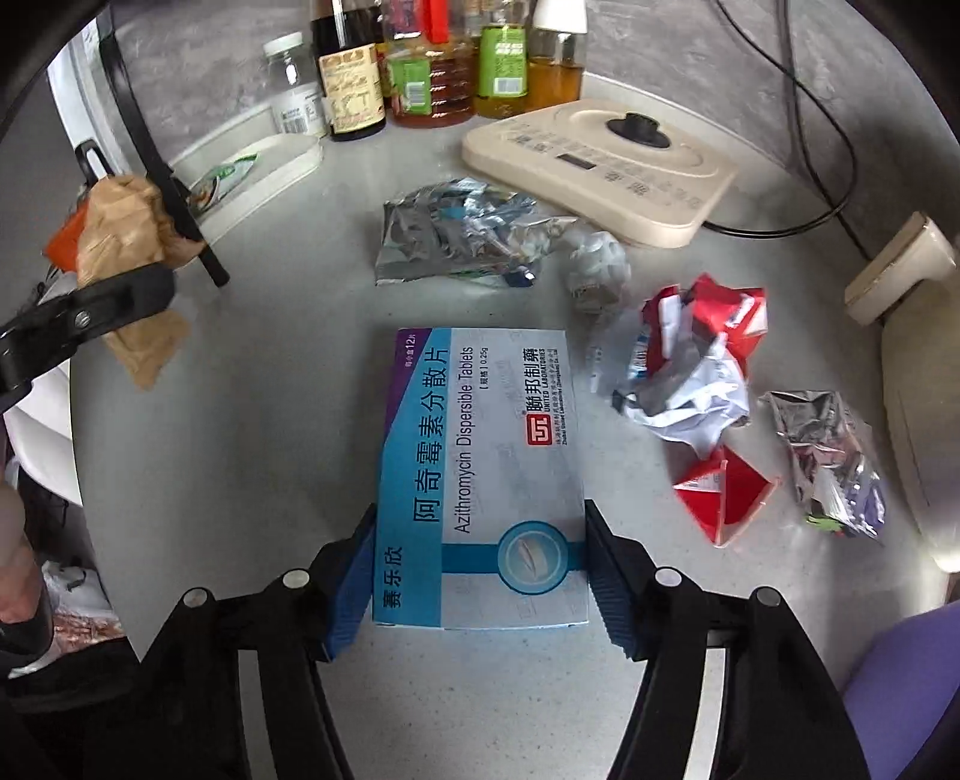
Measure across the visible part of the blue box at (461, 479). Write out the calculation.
Real size ≈ 6.1 cm
Edges: (378, 479), (581, 479)
Size in pixels = 581 - 378 = 203 px
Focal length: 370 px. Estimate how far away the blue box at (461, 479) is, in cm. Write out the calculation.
Depth = focal length * real size / size in pixels = 370 * 6.1 / 203 = 11.1 cm
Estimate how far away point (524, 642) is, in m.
0.107
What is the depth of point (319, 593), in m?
0.071
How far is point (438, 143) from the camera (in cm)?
25.3
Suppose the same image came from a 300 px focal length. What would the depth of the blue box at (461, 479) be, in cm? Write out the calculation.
Depth = focal length * real size / size in pixels = 300 * 6.1 / 203 = 9.0 cm
